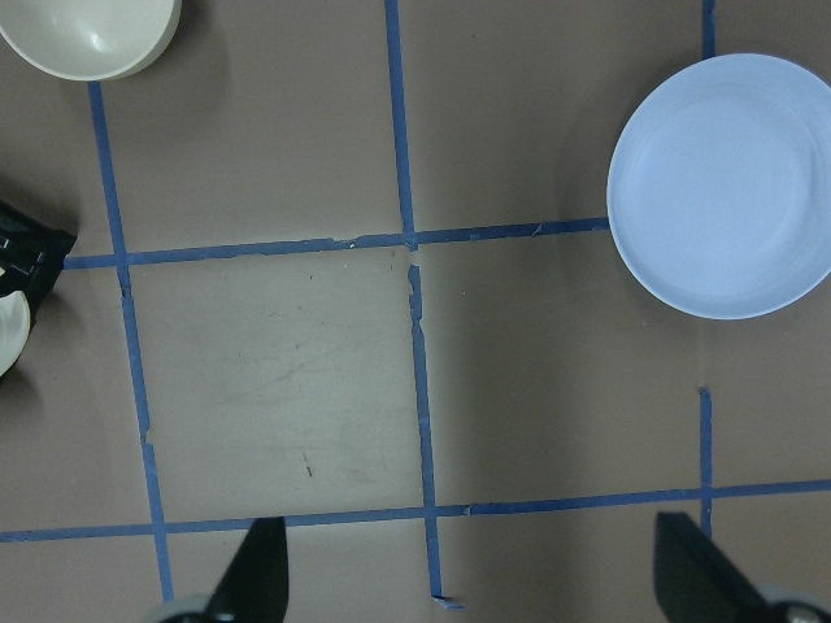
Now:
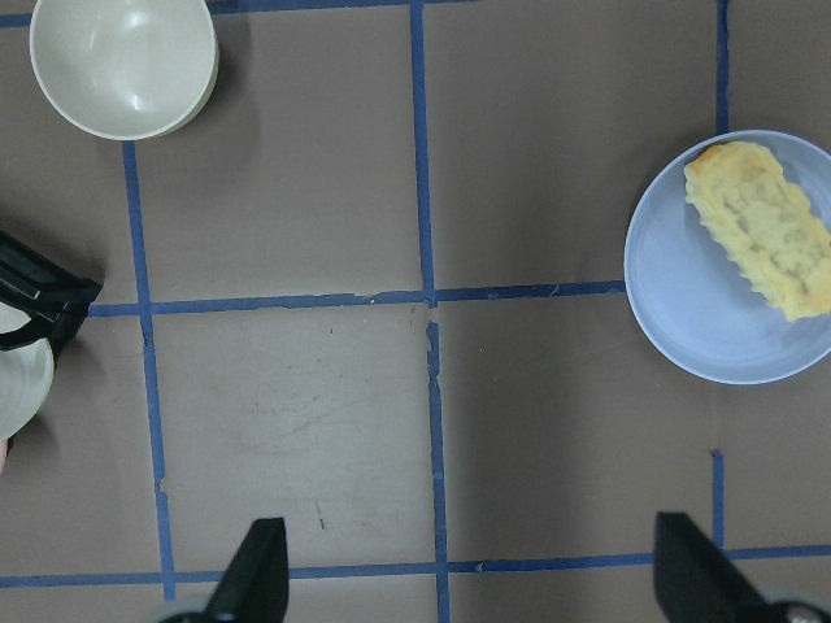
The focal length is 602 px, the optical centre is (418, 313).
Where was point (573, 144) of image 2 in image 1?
[554, 76]
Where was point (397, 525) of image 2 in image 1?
[385, 470]
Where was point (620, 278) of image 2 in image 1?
[603, 215]
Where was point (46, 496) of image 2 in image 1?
[32, 451]
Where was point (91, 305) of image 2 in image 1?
[66, 257]
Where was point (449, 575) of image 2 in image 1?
[438, 519]
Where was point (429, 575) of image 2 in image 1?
[417, 520]
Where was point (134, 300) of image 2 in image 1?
[109, 251]
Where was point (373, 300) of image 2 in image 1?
[352, 244]
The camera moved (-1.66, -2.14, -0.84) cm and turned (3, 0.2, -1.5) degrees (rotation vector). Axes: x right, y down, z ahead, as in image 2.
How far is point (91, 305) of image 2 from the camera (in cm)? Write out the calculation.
Same point in image 1: (66, 257)
Lens distortion: small
With the camera's turn undone = (66, 257) rotated by (-3, -0.2, 1.5) degrees = (66, 279)
Shift in y = 279 − 305 = -26 px
Pixels from centre = 279 − 313 = -34 px
Depth = (focal length × move down − pixels from centre × move ahead) / shift = (602 × (-2.14) − (-34) × (-0.84)) / (-26) = (-1288.28 − 28.56) / (-26) = -1316.84 / (-26) = 50.6 cm
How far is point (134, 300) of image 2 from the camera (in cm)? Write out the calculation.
Same point in image 1: (109, 251)
Lens distortion: small
With the camera's turn undone = (109, 251) rotated by (-3, -0.2, 1.5) degrees = (109, 275)
Shift in x = 109 − 134 = -25 px
Pixels from centre = 109 − 418 = -309 px
Depth = (focal length × move right − pixels from centre × move ahead) / shift = (602 × (-1.66) − (-309) × (-0.84)) / (-25) = (-999.32 − 259.56) / (-25) = -1258.88 / (-25) = 50.4 cm
